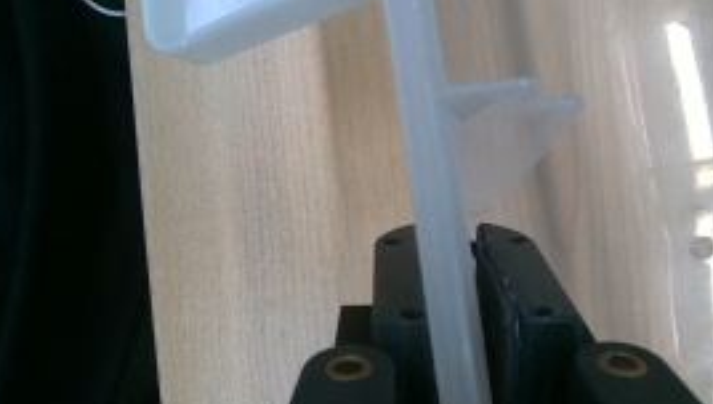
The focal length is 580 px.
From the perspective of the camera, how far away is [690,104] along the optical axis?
158mm

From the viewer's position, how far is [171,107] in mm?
178

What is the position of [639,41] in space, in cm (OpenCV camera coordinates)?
(8.2, -4.6, 16.3)

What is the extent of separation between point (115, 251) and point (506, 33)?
0.159m

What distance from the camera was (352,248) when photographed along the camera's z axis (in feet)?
0.542

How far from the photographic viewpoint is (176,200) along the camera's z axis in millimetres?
174

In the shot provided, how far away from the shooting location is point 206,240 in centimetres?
17.1

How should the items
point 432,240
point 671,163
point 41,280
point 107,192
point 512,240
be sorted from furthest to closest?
point 107,192 > point 41,280 > point 671,163 > point 512,240 > point 432,240

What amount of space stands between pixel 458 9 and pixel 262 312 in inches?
4.14

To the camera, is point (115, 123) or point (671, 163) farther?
point (115, 123)

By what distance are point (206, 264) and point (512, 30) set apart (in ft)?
0.367

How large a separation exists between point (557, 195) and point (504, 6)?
0.189 ft

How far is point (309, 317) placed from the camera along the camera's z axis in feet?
0.538

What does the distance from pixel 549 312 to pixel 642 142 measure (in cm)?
11.2

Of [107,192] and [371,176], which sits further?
[107,192]

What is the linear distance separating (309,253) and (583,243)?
77 millimetres

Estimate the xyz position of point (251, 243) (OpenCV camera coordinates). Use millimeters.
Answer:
(-30, 12, 169)

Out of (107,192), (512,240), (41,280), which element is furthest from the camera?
(107,192)

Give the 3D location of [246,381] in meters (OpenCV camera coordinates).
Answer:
(-0.031, 0.051, 0.164)

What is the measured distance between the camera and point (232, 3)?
0.325ft

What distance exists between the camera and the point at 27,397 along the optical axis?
0.199 m

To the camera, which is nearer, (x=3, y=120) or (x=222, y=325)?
(x=222, y=325)

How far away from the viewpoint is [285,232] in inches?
6.62
